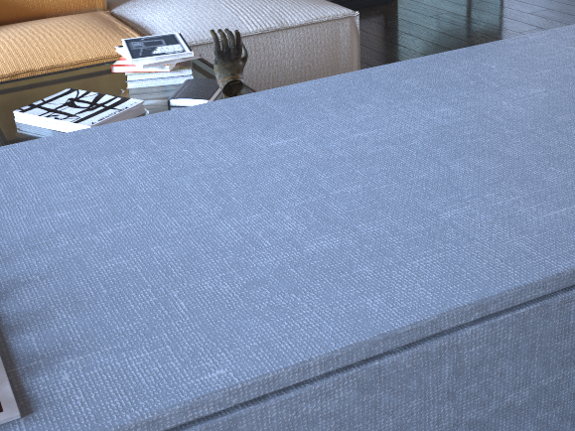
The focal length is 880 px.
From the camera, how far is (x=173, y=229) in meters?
0.87

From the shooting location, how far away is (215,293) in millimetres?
761

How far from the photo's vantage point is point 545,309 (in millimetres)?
765

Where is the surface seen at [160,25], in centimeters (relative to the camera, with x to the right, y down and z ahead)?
(-53, -79, 361)

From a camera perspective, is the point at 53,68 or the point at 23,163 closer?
the point at 23,163

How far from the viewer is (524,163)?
0.97m

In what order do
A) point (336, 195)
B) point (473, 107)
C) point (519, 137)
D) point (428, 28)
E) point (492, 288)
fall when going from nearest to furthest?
point (492, 288), point (336, 195), point (519, 137), point (473, 107), point (428, 28)

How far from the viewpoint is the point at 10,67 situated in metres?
3.16

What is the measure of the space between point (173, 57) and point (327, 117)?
1654 mm

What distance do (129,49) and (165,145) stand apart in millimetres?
1788

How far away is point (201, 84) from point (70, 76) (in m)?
0.53

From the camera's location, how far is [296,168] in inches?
39.1

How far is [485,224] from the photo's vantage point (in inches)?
33.2

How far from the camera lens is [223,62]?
243cm

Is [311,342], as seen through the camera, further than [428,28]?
No

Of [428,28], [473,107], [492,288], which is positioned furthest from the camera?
[428,28]

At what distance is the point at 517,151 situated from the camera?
998mm

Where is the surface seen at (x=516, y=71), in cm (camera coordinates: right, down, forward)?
(33, -21, 126)

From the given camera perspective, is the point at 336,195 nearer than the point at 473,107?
Yes

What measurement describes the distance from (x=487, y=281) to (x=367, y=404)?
148 millimetres

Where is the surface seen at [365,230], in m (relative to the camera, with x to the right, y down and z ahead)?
(0.08, 0.01, 0.85)

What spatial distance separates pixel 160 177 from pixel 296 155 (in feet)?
0.53

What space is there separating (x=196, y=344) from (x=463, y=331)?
22cm
